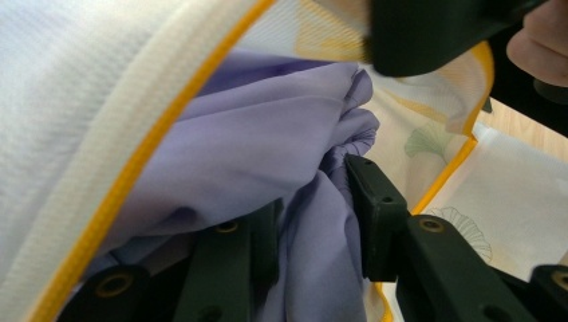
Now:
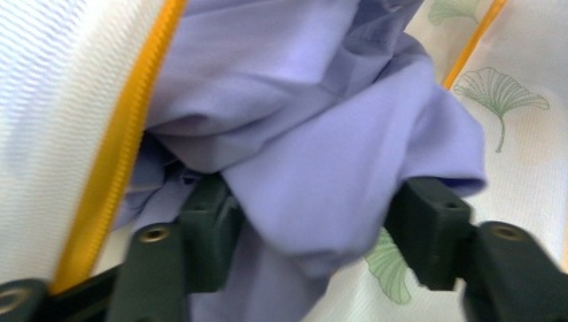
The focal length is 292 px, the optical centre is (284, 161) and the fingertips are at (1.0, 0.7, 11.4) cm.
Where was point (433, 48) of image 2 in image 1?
[403, 179]
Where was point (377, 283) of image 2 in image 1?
out of view
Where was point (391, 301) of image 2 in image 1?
out of view
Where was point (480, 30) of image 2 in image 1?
[449, 169]
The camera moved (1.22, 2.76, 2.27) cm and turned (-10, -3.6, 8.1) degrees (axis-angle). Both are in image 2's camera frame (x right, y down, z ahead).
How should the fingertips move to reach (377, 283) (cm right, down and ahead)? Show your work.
Match in image 1: out of view, so can't triangulate
Depth by eye ≈ 13.3 cm
Right of the camera = (x - centre x) × depth / focal length = (377 - 284) × 13.3 / 292 = 4.2 cm
Down from the camera = (y - centre y) × depth / focal length = (283 - 161) × 13.3 / 292 = 5.6 cm
From the fingertips = (right, down, depth) - fingertips = (4.2, 5.6, 13.3) - (1.0, 0.7, 11.4) = (3.2, 4.9, 1.9) cm
Would the fingertips close on that exact spot? no
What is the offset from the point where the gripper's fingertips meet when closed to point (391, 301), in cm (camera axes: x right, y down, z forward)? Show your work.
Match in image 1: out of view, so can't triangulate
Depth by eye ≈ 13.0 cm
Right of the camera = (x - centre x) × depth / focal length = (391 - 284) × 13.0 / 292 = 4.8 cm
Down from the camera = (y - centre y) × depth / focal length = (301 - 161) × 13.0 / 292 = 6.2 cm
From the fingertips = (right, down, depth) - fingertips = (4.8, 6.2, 13.0) - (1.0, 0.7, 11.4) = (3.8, 5.5, 1.6) cm
Would the fingertips close on that exact spot? no
